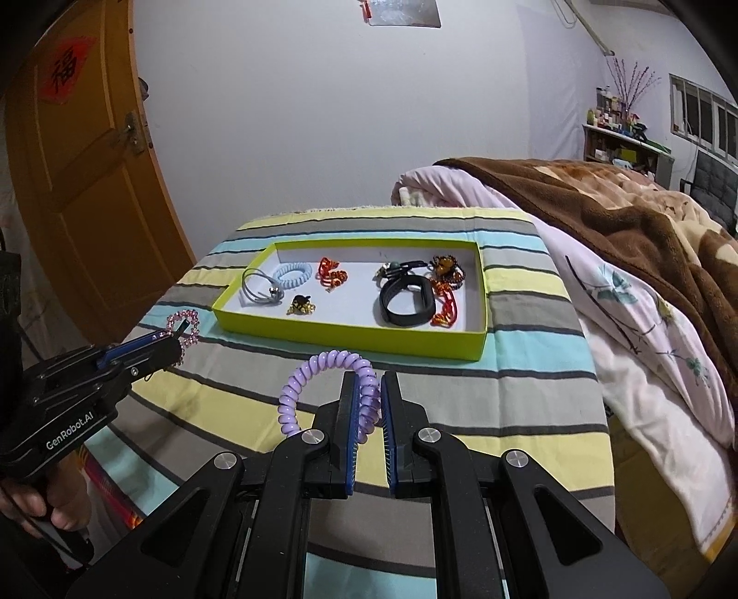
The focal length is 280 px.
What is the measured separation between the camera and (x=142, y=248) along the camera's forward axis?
2.982 ft

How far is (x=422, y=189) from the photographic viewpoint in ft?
2.350

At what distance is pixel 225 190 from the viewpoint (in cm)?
119.5

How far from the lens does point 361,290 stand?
12.66 inches

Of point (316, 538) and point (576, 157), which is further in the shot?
point (576, 157)

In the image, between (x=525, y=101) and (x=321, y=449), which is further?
(x=525, y=101)

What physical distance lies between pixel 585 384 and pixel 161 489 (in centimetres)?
36.6

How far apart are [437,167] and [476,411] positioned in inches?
27.96

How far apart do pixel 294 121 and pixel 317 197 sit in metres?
0.420

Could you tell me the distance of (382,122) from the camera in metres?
1.183

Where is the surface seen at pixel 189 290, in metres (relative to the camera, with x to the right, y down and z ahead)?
(-0.285, -0.031, 0.392)

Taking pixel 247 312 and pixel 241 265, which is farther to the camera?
pixel 241 265

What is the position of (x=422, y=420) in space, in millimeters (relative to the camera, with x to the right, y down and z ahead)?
(18, 36, 87)

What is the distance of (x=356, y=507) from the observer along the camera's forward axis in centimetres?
14.9

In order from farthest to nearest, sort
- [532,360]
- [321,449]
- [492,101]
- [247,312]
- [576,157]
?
[576,157]
[492,101]
[247,312]
[532,360]
[321,449]

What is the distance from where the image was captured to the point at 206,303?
354 millimetres

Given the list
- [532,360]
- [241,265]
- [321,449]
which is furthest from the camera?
[241,265]

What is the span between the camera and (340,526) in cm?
14.0

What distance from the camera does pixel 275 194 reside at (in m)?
1.283

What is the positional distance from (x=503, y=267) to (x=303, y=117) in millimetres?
1236

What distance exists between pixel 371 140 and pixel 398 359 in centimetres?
133.1

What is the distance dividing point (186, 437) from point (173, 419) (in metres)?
0.030

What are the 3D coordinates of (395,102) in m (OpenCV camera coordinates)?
(0.139, -1.027, 1.129)
